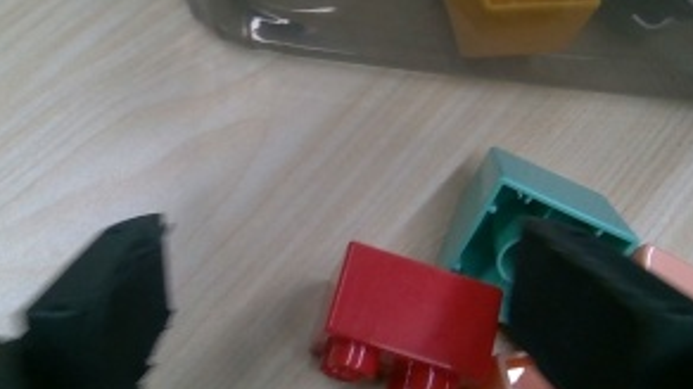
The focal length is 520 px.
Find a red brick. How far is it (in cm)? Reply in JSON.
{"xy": [409, 316], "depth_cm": 9.9}
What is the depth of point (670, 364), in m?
0.063
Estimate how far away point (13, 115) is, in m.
0.143
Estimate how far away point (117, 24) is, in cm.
15.6
